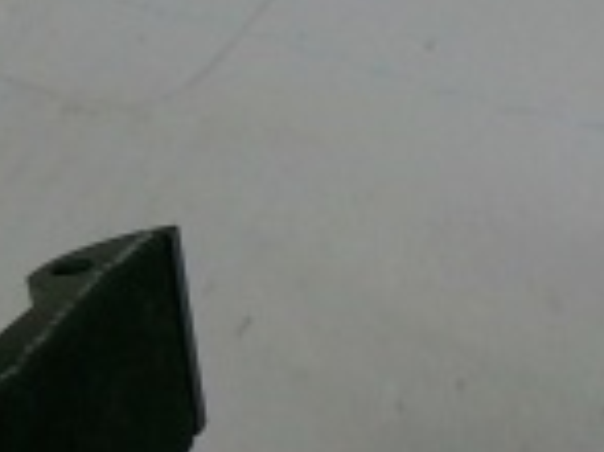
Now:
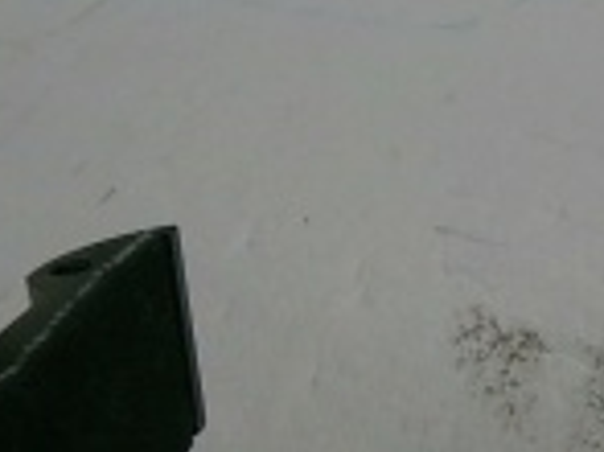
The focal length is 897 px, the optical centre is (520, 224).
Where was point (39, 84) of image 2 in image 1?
[160, 167]
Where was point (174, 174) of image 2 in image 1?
[313, 306]
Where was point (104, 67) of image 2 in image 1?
[229, 150]
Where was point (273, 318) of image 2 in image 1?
out of view
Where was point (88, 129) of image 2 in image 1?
[217, 234]
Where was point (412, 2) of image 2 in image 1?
[566, 86]
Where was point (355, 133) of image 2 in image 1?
[508, 268]
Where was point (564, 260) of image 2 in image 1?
out of view
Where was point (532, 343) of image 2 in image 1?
out of view
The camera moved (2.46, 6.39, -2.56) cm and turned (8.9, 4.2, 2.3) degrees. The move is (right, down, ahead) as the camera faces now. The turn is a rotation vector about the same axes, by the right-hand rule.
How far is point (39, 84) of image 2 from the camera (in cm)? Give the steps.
Same point in image 1: (160, 167)
Lens distortion: small
Corrected for the turn = (160, 167) rotated by (-8.9, -4.2, -2.3) degrees = (80, 324)
Shift in y = 324 - 84 = 240 px
Pixels from centre = 324 - 224 = 100 px
Depth = (focal length * move down - pixels from centre * move ahead) / shift = (897 * 6.39 - 100 * (-2.56)) / 240 = (5731.83 - (-256)) / 240 = 5987.83 / 240 = 24.9 cm
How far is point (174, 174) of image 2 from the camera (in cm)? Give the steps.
Same point in image 1: (313, 306)
Lens distortion: small
Corrected for the turn = (313, 306) rotated by (-8.9, -4.2, -2.3) degrees = (242, 463)
Shift in y = 463 - 174 = 289 px
Pixels from centre = 463 - 224 = 239 px
Depth = (focal length * move down - pixels from centre * move ahead) / shift = (897 * 6.39 - 239 * (-2.56)) / 289 = (5731.83 - (-611.84)) / 289 = 6343.67 / 289 = 22.0 cm
